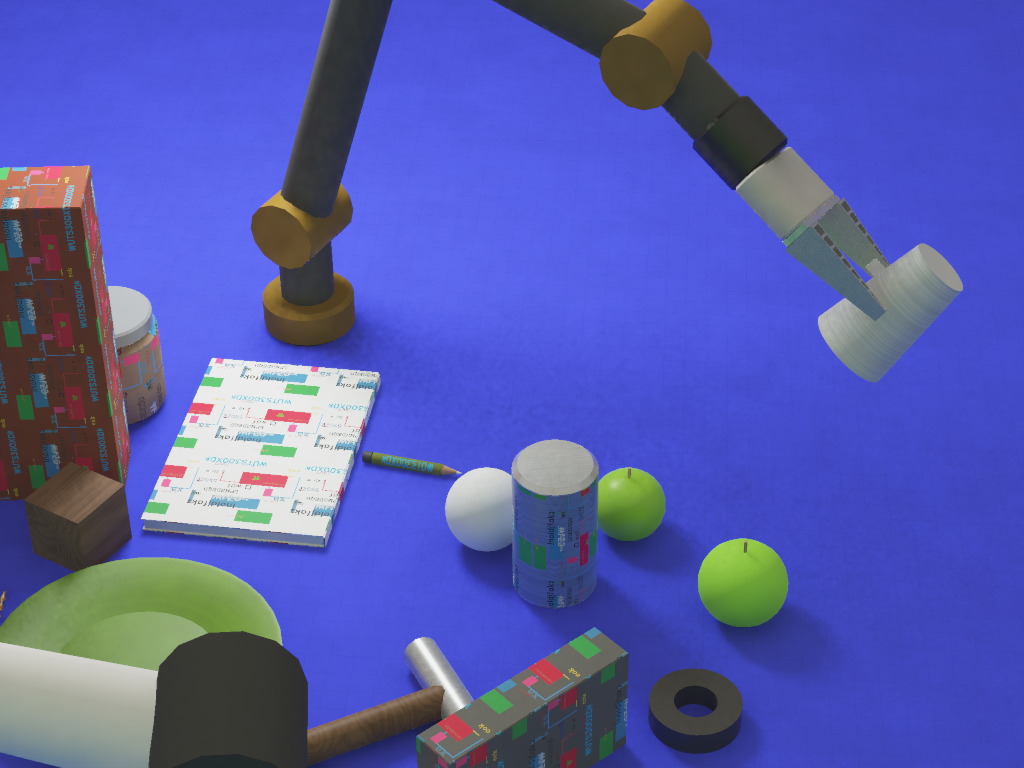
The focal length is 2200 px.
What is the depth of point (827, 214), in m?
1.727
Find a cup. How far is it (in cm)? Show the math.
Position in the image: (903, 319)
Edge pixels: (839, 358), (941, 255)
Apparent size = sqrt((941 - 839)^2 + (358 - 255)^2) = 145 px
True size: about 11.0 cm
Depth = focal length * true size / apparent size = 2200 * 11.0 / 145 = 166.9 cm
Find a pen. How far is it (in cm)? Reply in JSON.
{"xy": [407, 464], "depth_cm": 184.7}
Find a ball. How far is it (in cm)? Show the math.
Position in the image: (481, 509)
Edge pixels: (478, 468), (478, 550)
Apparent size = 550 - 468 = 82 px
True size: about 6.5 cm
Depth = focal length * true size / apparent size = 2200 * 6.5 / 82 = 174.4 cm
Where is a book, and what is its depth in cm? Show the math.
Position in the image: (264, 453)
Edge pixels: (175, 443), (354, 460)
Apparent size = sqrt((354 - 175)^2 + (460 - 443)^2) = 180 px
True size: about 15.4 cm
Depth = focal length * true size / apparent size = 2200 * 15.4 / 180 = 188.2 cm
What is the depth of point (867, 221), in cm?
215.6
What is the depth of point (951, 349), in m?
1.986
